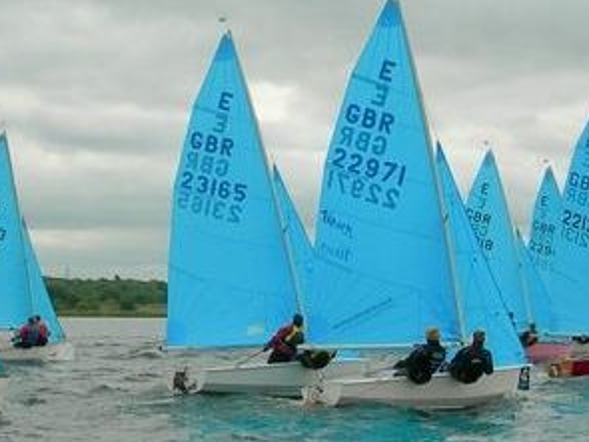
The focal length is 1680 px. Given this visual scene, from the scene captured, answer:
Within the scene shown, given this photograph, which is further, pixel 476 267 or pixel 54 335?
pixel 54 335

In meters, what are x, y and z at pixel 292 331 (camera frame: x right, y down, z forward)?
(-0.04, 1.88, 28.88)

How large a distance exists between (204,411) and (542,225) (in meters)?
21.8

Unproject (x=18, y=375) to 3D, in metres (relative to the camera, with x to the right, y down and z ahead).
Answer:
(-6.14, 3.43, 37.35)

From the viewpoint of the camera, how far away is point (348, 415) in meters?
25.1

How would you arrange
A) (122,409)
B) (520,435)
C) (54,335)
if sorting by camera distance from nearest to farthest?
(520,435), (122,409), (54,335)

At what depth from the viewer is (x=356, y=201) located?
27.1m

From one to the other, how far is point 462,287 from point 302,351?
2.88m

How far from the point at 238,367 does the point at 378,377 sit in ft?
10.9

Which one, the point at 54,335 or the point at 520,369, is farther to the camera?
the point at 54,335

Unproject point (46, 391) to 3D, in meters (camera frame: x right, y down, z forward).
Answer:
(-4.73, 3.24, 32.02)

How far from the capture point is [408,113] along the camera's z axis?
26945 millimetres

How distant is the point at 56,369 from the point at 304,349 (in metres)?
14.2

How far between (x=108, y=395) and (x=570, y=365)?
1053 centimetres

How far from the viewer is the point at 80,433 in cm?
2389

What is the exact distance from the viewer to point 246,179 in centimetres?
3098

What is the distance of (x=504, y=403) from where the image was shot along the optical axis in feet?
87.1

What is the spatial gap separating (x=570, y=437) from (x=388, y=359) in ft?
69.0

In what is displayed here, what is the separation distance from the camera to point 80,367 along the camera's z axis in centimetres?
4367

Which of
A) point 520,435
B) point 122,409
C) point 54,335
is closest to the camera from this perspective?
point 520,435

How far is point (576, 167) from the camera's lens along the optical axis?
4101 cm

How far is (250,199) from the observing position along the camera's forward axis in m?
31.0
